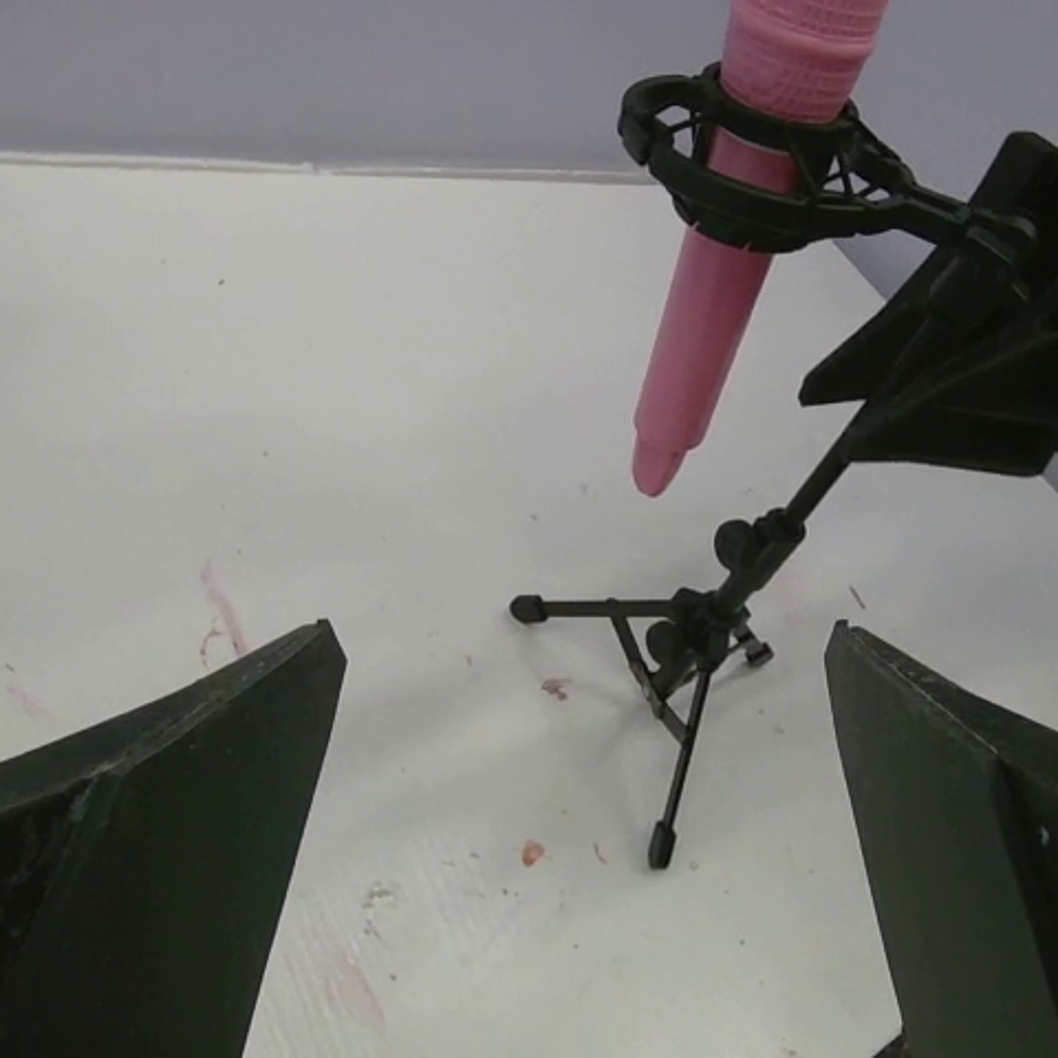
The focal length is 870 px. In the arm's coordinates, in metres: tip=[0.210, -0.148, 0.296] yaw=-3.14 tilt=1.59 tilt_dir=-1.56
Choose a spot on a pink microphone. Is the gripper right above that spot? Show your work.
Pink microphone: at (796, 54)
Where the gripper would land: (352, 1012)
Offset right in the image ≈ 0.041 m
Offset up in the image ≈ 0.179 m
Image right, in the arm's axes = (cos(yaw), sin(yaw)) = (cos(-3.14), sin(-3.14)) = (-1.000, -0.002)
Image up, in the arm's axes = (-sin(yaw), cos(yaw)) = (0.002, -1.000)
Move = offset right × image right + offset up × image up = 0.041 × (-1.000, -0.002) + 0.179 × (0.002, -1.000) = (-0.041, -0.179) m
New position = tip + move = (0.210, -0.148) + (-0.041, -0.179) = (0.169, -0.327) m
Length of the move = √((-0.041)² + (-0.179)²) = 0.184 m
Lined up (within 0.02 m)? 0.184 ≥ 0.02, so no
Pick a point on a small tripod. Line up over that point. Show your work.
Small tripod: at (704, 627)
Where the gripper would land: (352, 1012)
Offset right in the image ≈ 0.121 m
Offset up in the image ≈ 0.157 m
Image right, in the arm's axes = (cos(yaw), sin(yaw)) = (cos(-3.14), sin(-3.14)) = (-1.000, -0.002)
Image up, in the arm's axes = (-sin(yaw), cos(yaw)) = (0.002, -1.000)
Move = offset right × image right + offset up × image up = 0.121 × (-1.000, -0.002) + 0.157 × (0.002, -1.000) = (-0.121, -0.157) m
New position = tip + move = (0.210, -0.148) + (-0.121, -0.157) = (0.089, -0.305) m
Length of the move = √((-0.121)² + (-0.157)²) = 0.198 m
Lined up already (within 0.02 m)? 0.198 ≥ 0.02, so no
